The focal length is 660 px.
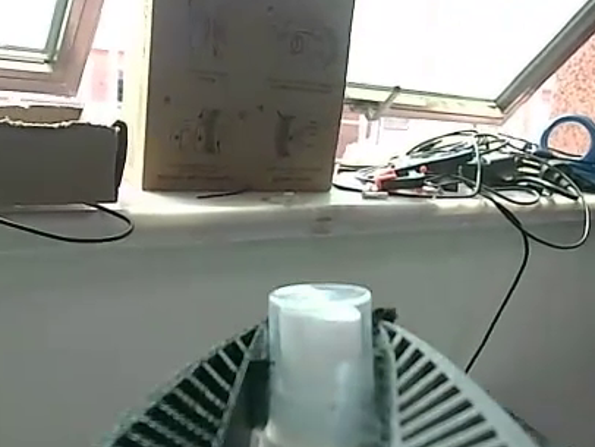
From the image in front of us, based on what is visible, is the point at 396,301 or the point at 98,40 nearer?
the point at 396,301

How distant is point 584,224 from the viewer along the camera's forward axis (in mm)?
741

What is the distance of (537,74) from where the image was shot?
53.11 inches

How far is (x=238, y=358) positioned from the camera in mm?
128

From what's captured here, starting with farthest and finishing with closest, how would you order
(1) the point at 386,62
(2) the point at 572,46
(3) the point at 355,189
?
(2) the point at 572,46, (1) the point at 386,62, (3) the point at 355,189

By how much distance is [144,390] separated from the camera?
0.509 meters

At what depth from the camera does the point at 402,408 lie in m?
0.106

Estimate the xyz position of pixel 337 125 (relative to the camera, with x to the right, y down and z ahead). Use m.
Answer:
(0.036, -0.088, 0.597)

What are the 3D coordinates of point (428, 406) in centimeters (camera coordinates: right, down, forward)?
(2.1, 2.9, 10.5)

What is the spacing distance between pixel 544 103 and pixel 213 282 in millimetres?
1114

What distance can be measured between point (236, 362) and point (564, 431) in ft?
2.828

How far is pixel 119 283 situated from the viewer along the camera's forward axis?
0.481 metres

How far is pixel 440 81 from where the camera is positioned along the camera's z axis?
128.7cm

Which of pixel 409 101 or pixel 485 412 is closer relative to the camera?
pixel 485 412

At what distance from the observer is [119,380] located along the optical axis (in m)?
0.496

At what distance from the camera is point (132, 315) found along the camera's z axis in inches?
19.38

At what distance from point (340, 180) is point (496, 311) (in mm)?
237

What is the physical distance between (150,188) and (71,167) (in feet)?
0.434

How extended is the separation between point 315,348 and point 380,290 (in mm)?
514

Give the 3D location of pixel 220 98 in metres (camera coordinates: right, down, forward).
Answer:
(-0.062, -0.100, 0.534)

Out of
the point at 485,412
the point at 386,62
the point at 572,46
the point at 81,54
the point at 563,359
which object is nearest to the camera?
the point at 485,412

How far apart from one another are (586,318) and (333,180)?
0.406m
